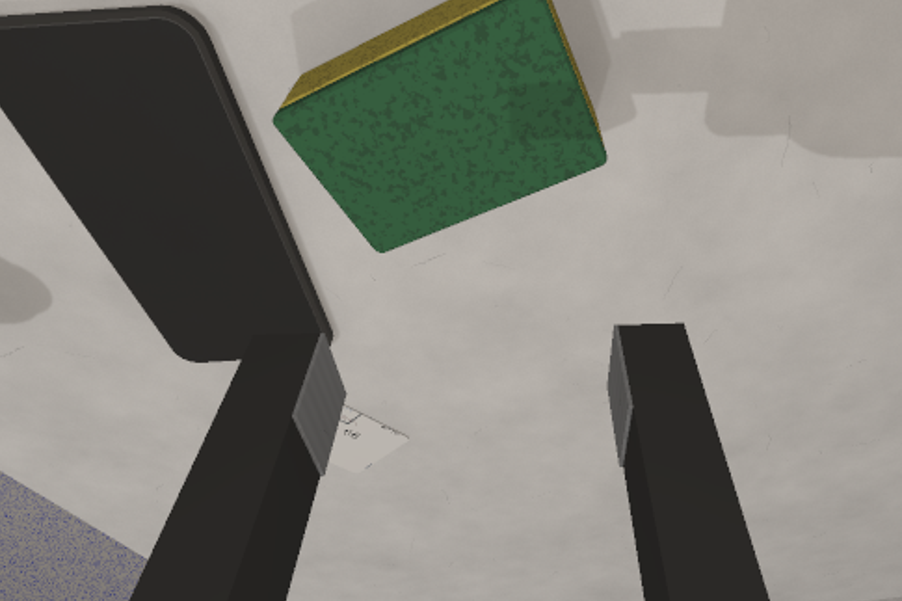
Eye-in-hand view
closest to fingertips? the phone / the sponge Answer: sponge
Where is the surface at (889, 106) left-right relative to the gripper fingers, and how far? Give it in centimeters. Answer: right by 14.7
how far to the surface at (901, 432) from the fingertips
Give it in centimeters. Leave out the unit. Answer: 36.3
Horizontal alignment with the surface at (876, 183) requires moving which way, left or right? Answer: right
